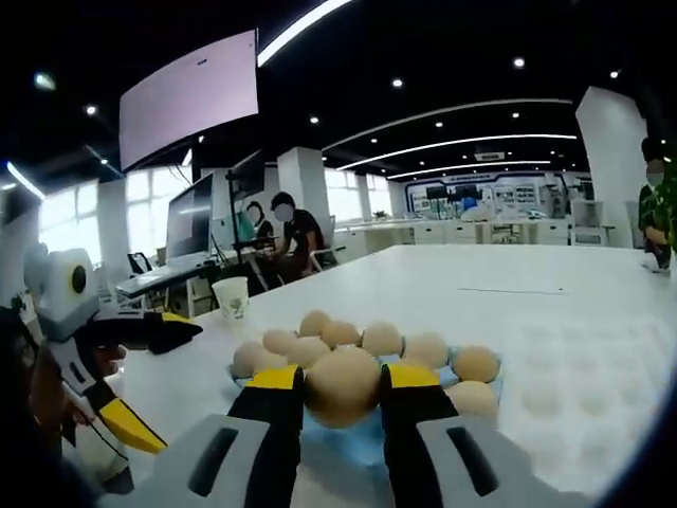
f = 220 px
depth at the tan egg at x=341, y=385: 9 cm
point x=222, y=213 vs point x=252, y=322 nearer camera: Point x=252, y=322
closest between point x=231, y=264 and point x=339, y=291: Point x=339, y=291
